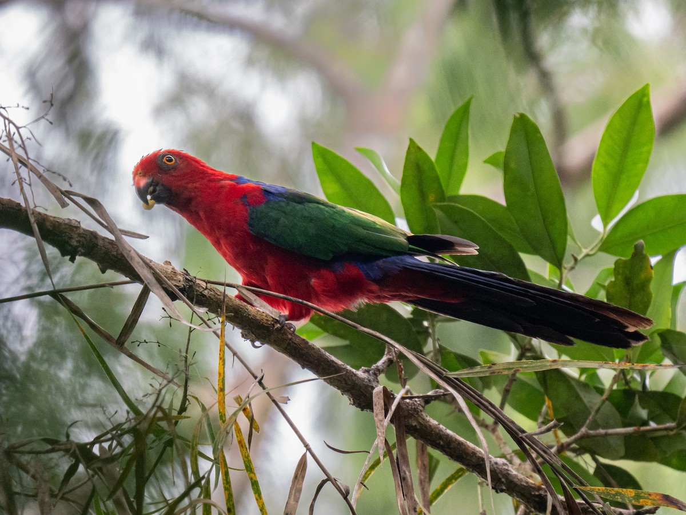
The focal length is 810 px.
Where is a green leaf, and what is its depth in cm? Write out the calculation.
Position in the image: (534, 191)
Edges: (517, 115), (559, 268)
Apparent size = sqrt((559 - 517)^2 + (268 - 115)^2) = 159 px
Real size ≈ 11.0 cm
Distance = focal length * real size / apparent size = 810 * 11.0 / 159 = 56.0 cm
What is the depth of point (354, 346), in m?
0.59
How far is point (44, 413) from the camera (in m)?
0.39
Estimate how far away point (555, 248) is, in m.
0.57
